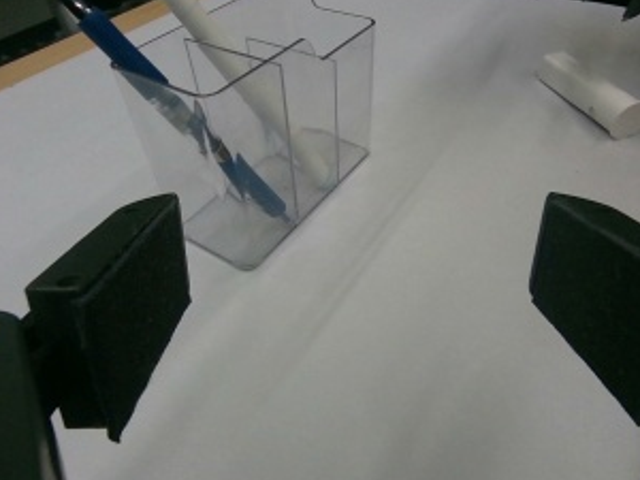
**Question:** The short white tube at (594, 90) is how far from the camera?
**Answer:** 31.2 centimetres

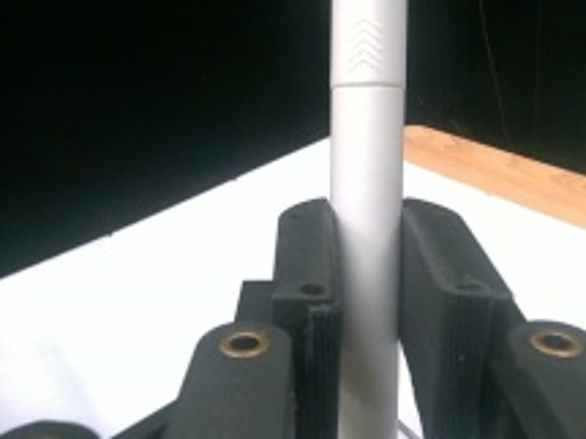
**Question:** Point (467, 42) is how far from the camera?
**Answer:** 135.1 centimetres

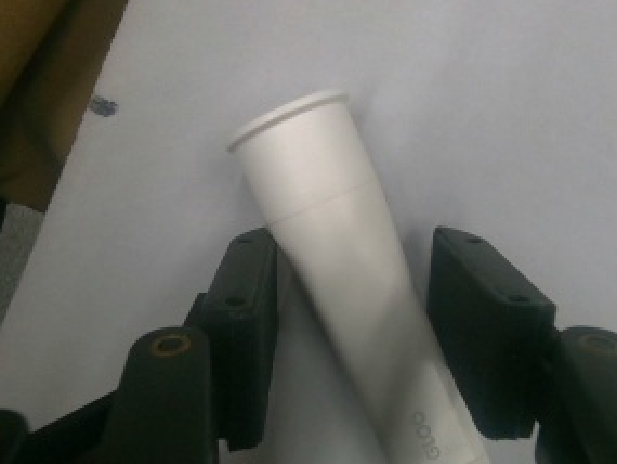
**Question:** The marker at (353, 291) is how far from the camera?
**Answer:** 8.6 centimetres

